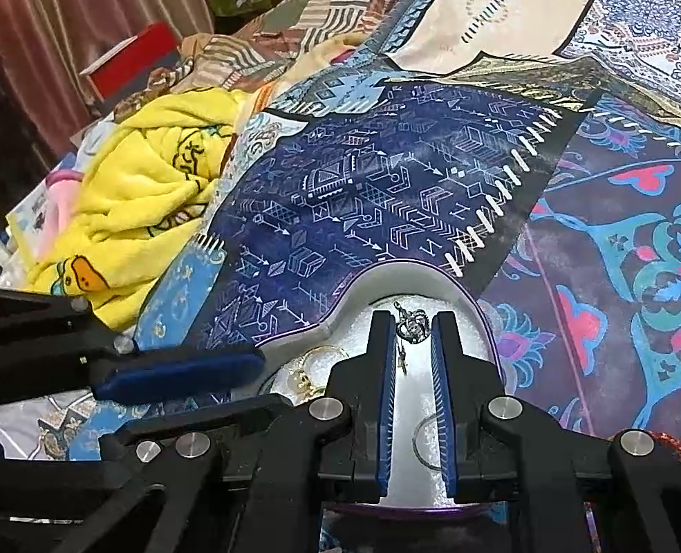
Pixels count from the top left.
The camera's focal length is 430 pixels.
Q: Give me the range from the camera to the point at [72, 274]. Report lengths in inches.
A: 16.0 inches from the camera.
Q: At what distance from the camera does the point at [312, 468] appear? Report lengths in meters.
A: It's about 0.070 meters away.
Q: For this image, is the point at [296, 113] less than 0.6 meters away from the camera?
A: yes
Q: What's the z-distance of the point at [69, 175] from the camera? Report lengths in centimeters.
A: It's 61.0 centimeters away.
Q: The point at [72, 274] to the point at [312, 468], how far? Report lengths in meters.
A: It's about 0.446 meters.
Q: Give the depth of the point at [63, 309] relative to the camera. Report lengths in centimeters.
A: Depth: 13.0 centimeters.
